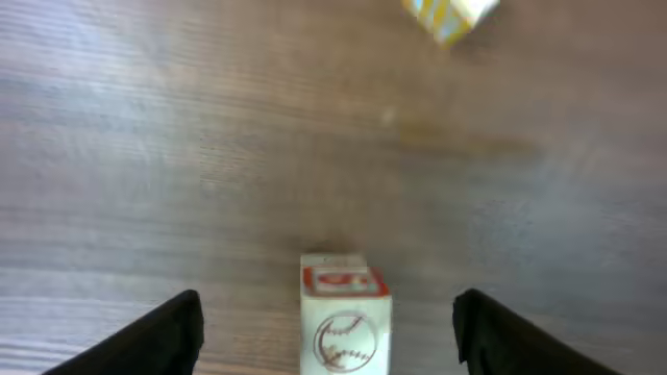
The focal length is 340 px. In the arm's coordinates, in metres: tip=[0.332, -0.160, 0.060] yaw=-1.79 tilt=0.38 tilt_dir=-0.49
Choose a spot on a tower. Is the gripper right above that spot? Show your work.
Tower: at (344, 322)
Spot straight below the gripper: (326, 290)
Error right in the picture ≈ 0.005 m
Error up in the picture ≈ -0.009 m
Picture right, in the arm's axes = (cos(yaw), sin(yaw)) = (cos(-1.79), sin(-1.79)) = (-0.217, -0.976)
Picture up, in the arm's axes = (-sin(yaw), cos(yaw)) = (0.976, -0.217)
Move = error right × picture right + error up × picture up = 0.005 × (-0.217, -0.976) + (-0.009) × (0.976, -0.217) = (-0.010, -0.003) m
Goal = tip + move = (0.332, -0.160) + (-0.010, -0.003) = (0.322, -0.163) m
Length of the move = √((-0.010)² + (-0.003)²) = 0.010 m
Lined up (within 0.02 m)? 0.010 < 0.02, so yes
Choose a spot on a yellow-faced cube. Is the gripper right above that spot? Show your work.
Yellow-faced cube: at (448, 16)
Spot straight below the gripper: (326, 290)
Error right in the picture ≈ 0.053 m
Error up in the picture ≈ 0.101 m
Picture right, in the arm's axes = (cos(yaw), sin(yaw)) = (cos(-1.79), sin(-1.79)) = (-0.217, -0.976)
Picture up, in the arm's axes = (-sin(yaw), cos(yaw)) = (0.976, -0.217)
Move = error right × picture right + error up × picture up = 0.053 × (-0.217, -0.976) + 0.101 × (0.976, -0.217) = (0.087, -0.074) m
Goal = tip + move = (0.332, -0.160) + (0.087, -0.074) = (0.419, -0.234) m
Length of the move = √(0.087² + (-0.074)²) = 0.114 m
Lined up (within 0.02 m)? 0.114 ≥ 0.02, so no
